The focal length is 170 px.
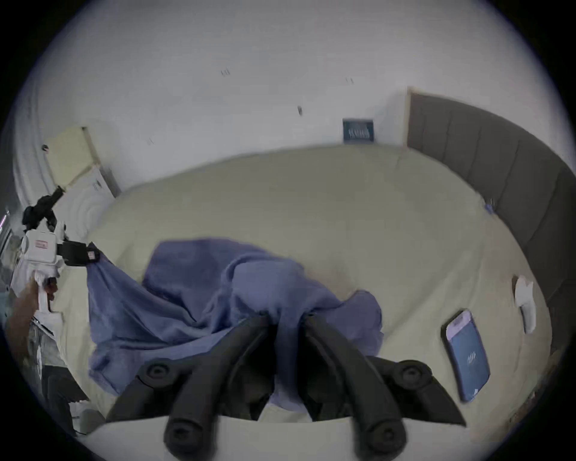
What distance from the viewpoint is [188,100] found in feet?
2.15

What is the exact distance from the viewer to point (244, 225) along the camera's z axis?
1.275 feet

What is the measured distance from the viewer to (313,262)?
0.937 feet

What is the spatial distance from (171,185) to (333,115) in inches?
36.89

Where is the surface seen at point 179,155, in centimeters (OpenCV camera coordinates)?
(-68.9, -48.0, 86.9)

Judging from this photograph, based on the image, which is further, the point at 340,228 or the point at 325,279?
the point at 340,228

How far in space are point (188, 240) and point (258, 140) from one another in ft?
2.35

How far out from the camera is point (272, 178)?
56.1 centimetres

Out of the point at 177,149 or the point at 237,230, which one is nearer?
the point at 237,230

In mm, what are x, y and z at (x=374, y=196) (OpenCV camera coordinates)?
(219, -88, 393)

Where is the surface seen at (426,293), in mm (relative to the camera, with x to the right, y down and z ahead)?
(217, 98, 198)

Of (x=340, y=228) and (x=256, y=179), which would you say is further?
(x=256, y=179)

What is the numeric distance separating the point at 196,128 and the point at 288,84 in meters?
0.56

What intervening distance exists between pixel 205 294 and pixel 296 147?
84.8 centimetres

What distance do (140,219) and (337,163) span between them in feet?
2.70

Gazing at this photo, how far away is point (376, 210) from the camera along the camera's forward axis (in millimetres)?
352

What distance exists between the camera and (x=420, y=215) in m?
0.31

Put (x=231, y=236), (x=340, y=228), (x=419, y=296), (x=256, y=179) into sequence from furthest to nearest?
(x=256, y=179), (x=231, y=236), (x=340, y=228), (x=419, y=296)

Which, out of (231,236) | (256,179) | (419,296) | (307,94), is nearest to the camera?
(419,296)

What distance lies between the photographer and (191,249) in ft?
1.06

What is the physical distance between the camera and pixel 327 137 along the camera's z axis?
82.0 centimetres

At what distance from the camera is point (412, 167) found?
19.12 inches

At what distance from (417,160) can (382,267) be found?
57.7 cm
